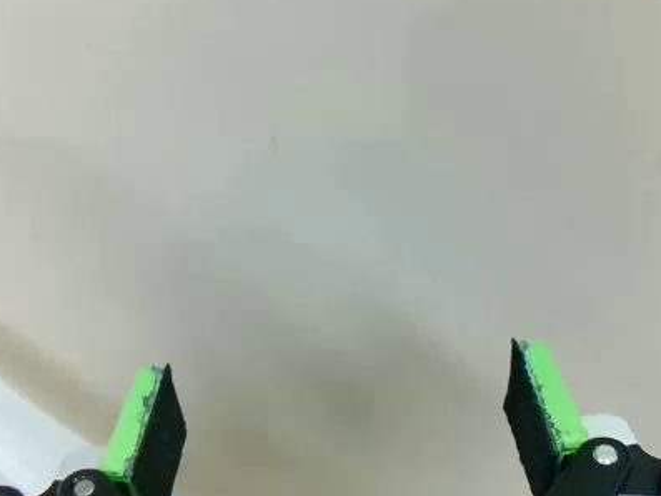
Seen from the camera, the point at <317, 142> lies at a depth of 24 cm.
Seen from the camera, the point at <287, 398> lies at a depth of 23 cm.
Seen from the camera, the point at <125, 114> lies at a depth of 23 cm.
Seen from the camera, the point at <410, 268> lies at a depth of 24 cm.
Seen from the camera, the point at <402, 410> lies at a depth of 24 cm.
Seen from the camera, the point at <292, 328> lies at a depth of 24 cm.
